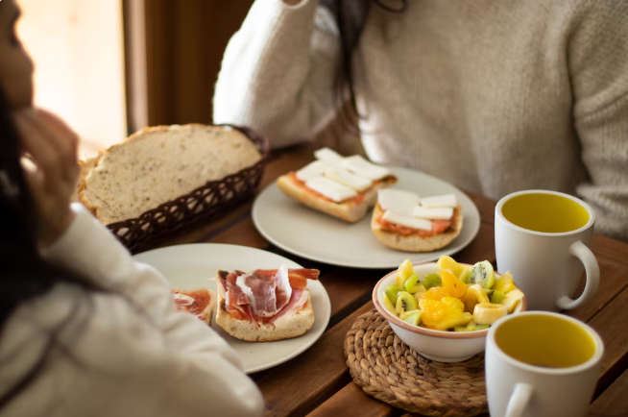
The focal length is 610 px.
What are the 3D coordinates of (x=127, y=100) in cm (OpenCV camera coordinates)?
(-89, -52, 293)

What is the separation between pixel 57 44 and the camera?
2.79m

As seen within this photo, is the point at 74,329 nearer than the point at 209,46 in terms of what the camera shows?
Yes

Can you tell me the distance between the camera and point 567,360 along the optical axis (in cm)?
60

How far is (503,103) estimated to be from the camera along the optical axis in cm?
145

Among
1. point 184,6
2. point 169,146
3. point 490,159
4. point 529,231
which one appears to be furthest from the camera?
point 184,6

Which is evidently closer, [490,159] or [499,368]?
[499,368]

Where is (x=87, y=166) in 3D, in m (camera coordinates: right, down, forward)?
(-0.41, -0.07, 1.10)

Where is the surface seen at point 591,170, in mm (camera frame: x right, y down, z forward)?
(637, -87, 1410)

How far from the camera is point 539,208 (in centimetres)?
85

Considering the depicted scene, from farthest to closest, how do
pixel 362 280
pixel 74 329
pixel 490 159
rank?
1. pixel 490 159
2. pixel 362 280
3. pixel 74 329

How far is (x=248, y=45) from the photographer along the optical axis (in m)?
1.48

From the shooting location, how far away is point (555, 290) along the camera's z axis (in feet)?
2.63

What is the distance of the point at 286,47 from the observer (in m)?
1.41

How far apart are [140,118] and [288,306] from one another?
7.73 ft

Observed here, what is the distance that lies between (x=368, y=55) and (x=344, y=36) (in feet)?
0.33

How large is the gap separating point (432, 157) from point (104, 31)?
1.82m

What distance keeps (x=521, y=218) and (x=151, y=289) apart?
0.54 meters

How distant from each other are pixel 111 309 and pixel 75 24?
8.94 feet

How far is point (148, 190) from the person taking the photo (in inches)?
41.9

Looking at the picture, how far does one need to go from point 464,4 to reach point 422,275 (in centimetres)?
91

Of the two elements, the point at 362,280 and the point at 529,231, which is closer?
the point at 529,231

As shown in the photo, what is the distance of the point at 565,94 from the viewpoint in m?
1.38
